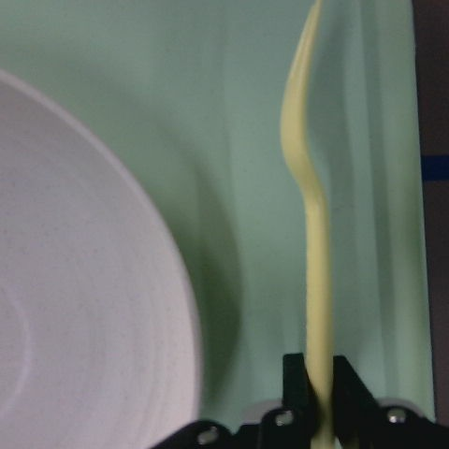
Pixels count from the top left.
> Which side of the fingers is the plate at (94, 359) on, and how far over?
The side-to-side move that centers the gripper on the plate at (94, 359) is 0.083 metres to the left.
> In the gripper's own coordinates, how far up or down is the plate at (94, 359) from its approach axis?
In the wrist view, the vertical jog that puts the tool tip in line with the plate at (94, 359) is 0.009 metres up.
